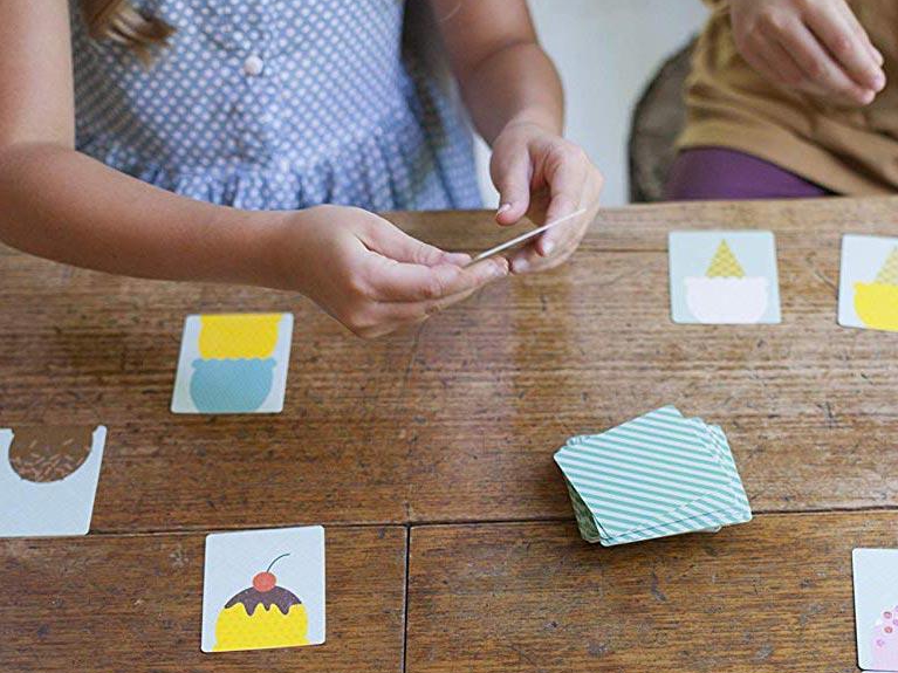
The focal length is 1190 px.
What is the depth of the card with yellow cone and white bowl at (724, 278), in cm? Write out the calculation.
Edge pixels: (669, 278), (778, 278)
Actual size ≈ 9.6 cm
Apparent size = 778 - 669 = 109 px
Depth = focal length * actual size / apparent size = 1190 * 9.6 / 109 = 104.8 cm
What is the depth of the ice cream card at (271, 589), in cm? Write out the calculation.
Edge pixels: (264, 529), (264, 650)
Actual size ≈ 8.9 cm
Apparent size = 650 - 529 = 121 px
Depth = focal length * actual size / apparent size = 1190 * 8.9 / 121 = 87.5 cm
